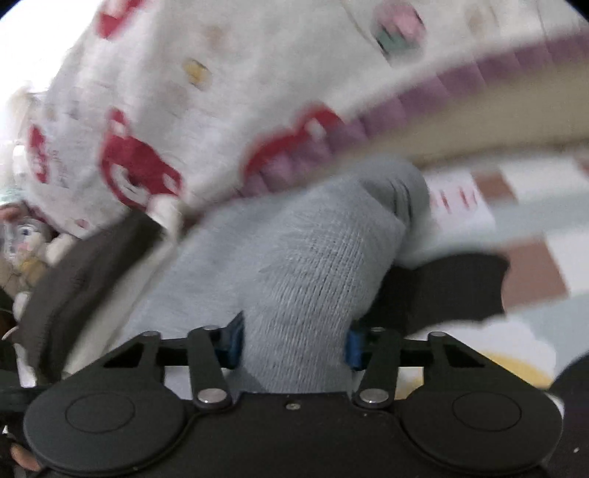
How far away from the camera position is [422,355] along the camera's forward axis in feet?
0.267

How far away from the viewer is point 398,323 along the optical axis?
0.656 feet

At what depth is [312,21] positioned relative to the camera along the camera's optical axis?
9.61 inches

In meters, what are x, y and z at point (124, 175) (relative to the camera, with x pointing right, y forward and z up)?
(-0.364, 0.490, 0.168)

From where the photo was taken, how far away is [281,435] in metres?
0.045

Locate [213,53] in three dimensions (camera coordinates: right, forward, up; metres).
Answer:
(-0.114, 0.296, 0.283)

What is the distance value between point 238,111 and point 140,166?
253 millimetres

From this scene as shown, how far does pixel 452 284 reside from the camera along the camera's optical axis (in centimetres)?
19.9

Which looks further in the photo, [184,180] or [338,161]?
[184,180]

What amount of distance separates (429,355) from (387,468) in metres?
0.052

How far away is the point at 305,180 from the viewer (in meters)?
0.415

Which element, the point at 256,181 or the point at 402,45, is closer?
the point at 402,45

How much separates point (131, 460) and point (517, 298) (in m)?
0.240

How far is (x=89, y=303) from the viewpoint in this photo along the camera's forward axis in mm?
328

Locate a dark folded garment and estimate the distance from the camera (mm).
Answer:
[73, 279], 343 mm

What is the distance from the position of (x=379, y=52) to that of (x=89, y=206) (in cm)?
75.3

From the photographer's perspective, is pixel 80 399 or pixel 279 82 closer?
pixel 80 399

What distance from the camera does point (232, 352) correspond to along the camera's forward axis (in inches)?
3.62

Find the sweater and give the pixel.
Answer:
(306, 265)
